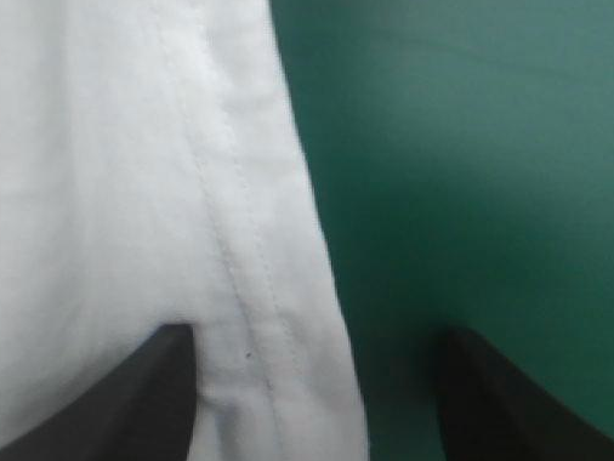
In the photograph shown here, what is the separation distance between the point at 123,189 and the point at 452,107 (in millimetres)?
59

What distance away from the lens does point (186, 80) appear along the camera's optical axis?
0.330 feet

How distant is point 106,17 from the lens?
97 millimetres

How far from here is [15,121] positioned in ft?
0.33

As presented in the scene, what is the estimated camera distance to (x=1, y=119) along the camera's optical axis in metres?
0.10

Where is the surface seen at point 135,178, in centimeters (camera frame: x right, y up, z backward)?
(-3.0, 0.9, -10.6)

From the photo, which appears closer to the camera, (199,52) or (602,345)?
(199,52)

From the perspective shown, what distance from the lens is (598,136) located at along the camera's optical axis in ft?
0.34

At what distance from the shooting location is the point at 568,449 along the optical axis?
0.08 metres

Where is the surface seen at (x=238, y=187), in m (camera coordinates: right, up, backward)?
(-0.012, 0.008, -0.107)

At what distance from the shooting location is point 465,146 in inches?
4.11

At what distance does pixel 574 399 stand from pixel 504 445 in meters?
0.04

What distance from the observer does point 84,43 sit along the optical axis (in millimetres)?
98

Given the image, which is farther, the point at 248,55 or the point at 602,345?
the point at 602,345

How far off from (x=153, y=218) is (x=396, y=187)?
1.74 inches

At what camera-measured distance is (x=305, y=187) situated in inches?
4.21

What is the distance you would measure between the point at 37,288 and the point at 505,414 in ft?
0.28

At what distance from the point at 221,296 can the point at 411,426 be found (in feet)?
0.16

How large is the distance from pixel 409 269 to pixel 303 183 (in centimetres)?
2.6

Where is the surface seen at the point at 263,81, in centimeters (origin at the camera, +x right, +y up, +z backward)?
(-0.7, 2.5, -10.0)

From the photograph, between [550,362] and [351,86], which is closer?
[351,86]
